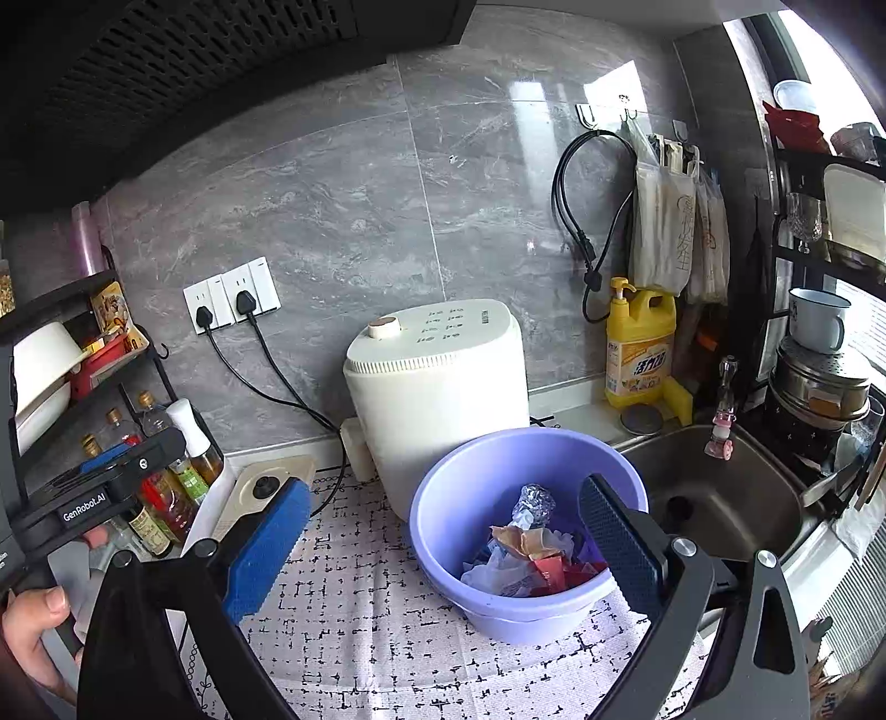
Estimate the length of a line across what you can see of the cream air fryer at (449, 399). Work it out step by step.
True size ~ 18.9 cm
Endpoints: (363, 428), (525, 375)
Size in pixels = sqrt((525 - 363)**2 + (428 - 375)**2) = 170 px
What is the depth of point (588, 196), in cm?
47.1
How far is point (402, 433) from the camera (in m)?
0.355
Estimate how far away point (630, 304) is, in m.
0.507
